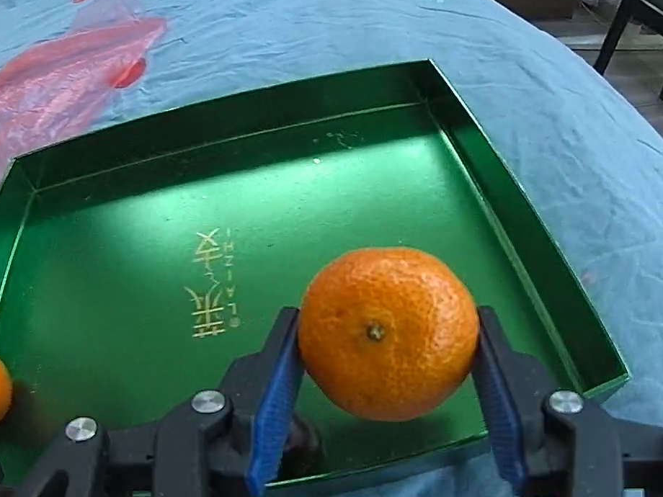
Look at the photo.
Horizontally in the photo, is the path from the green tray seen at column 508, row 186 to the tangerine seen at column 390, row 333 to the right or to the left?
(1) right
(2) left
(2) left
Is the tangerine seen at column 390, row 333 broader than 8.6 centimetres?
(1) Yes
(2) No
(2) No
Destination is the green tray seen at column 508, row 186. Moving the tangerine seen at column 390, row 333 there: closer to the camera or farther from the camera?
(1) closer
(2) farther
(2) farther
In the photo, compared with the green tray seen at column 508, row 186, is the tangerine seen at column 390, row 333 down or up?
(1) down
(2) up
(1) down
